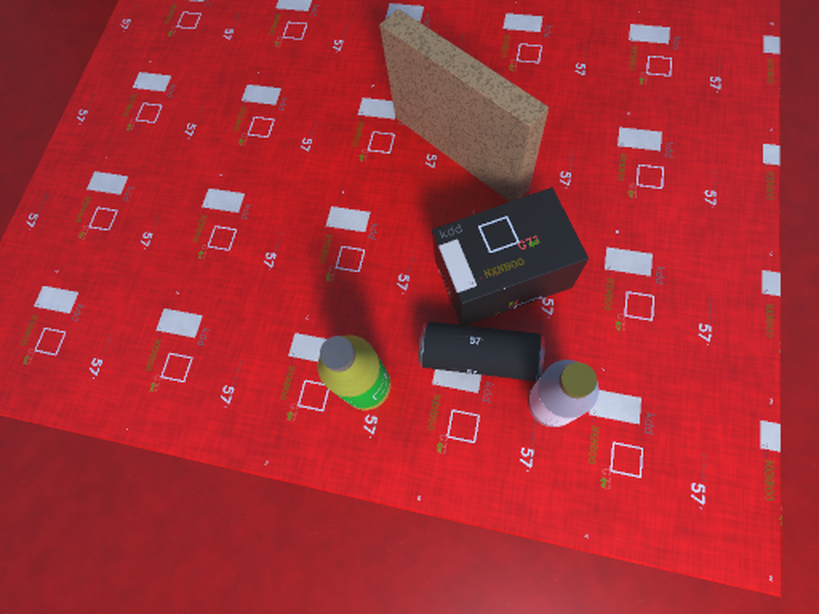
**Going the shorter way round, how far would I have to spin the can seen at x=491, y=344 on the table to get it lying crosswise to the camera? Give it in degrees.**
Approx. 8°

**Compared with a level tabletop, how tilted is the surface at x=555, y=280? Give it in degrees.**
Approx. 90°

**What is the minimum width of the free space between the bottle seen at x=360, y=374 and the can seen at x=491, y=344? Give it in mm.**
Approx. 37 mm

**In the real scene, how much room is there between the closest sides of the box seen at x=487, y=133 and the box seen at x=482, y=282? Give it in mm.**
Approx. 36 mm

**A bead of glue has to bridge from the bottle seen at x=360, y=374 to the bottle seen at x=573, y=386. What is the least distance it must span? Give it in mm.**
Approx. 157 mm

